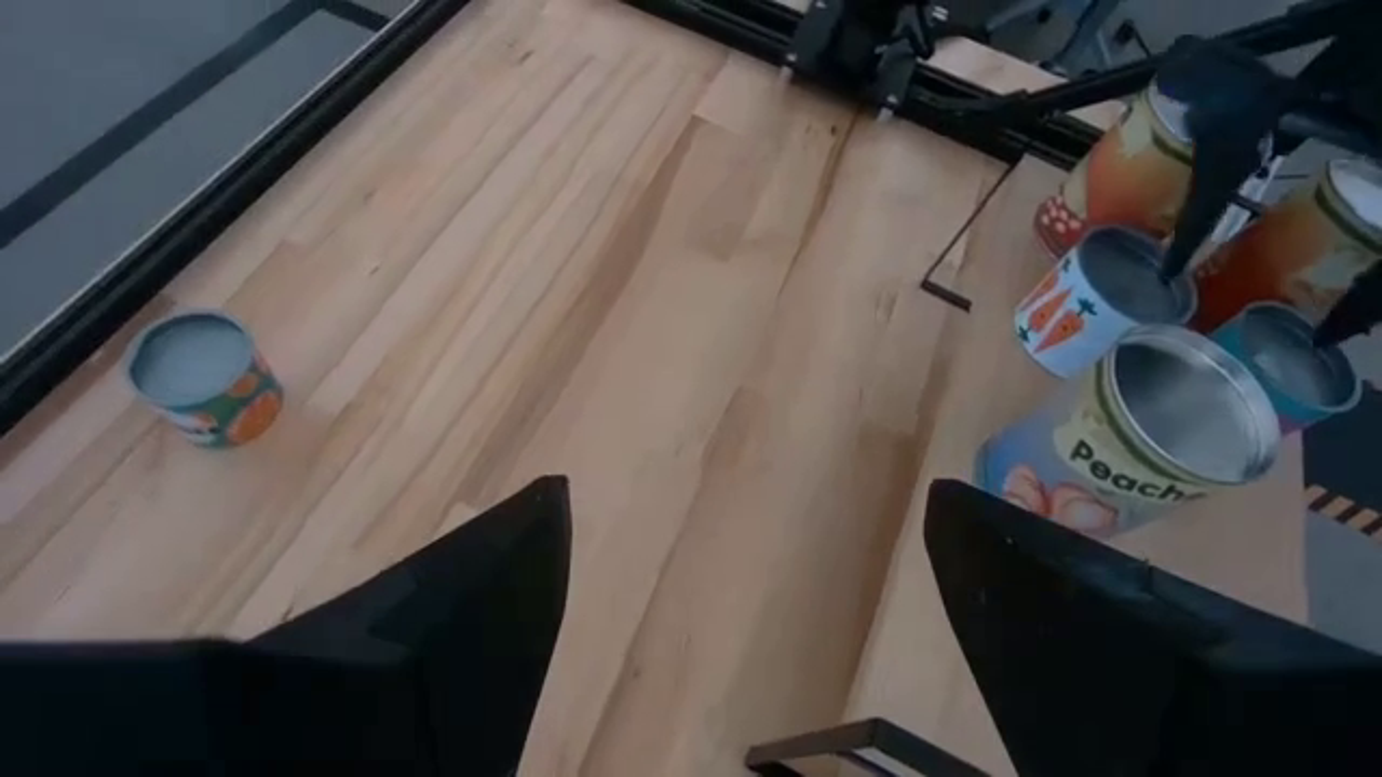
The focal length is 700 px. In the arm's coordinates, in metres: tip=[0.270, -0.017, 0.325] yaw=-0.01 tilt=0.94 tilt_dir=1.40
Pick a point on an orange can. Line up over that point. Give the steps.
Orange can: pixel (1292, 260)
Going straight down, the gripper lands at: (587, 755)
Offset right in the image ≈ 0.333 m
Offset up in the image ≈ 0.216 m
Image right, in the arm's axes = (cos(yaw), sin(yaw)) = (cos(-0.01), sin(-0.01)) = (1.000, -0.010)
Image up, in the arm's axes = (-sin(yaw), cos(yaw)) = (0.010, 1.000)
Move = offset right × image right + offset up × image up = 0.333 × (1.000, -0.010) + 0.216 × (0.010, 1.000) = (0.335, 0.213) m
Target = tip + move = (0.270, -0.017) + (0.335, 0.213) = (0.605, 0.196) m
Distance to move = √(0.335² + 0.213²) = 0.397 m
Lined up before moving (within 0.02 m)? 0.397 ≥ 0.02, so no
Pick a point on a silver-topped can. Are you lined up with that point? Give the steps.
Silver-topped can: pixel (1154, 432)
Going straight down, the gripper lands at: (587, 755)
Offset right in the image ≈ 0.184 m
Offset up in the image ≈ 0.087 m
Image right, in the arm's axes = (cos(yaw), sin(yaw)) = (cos(-0.01), sin(-0.01)) = (1.000, -0.010)
Image up, in the arm's axes = (-sin(yaw), cos(yaw)) = (0.010, 1.000)
Move = offset right × image right + offset up × image up = 0.184 × (1.000, -0.010) + 0.087 × (0.010, 1.000) = (0.185, 0.085) m
Target = tip + move = (0.270, -0.017) + (0.185, 0.085) = (0.455, 0.068) m
Distance to move = √(0.185² + 0.085²) = 0.204 m
Lined up (within 0.02 m)? 0.204 ≥ 0.02, so no
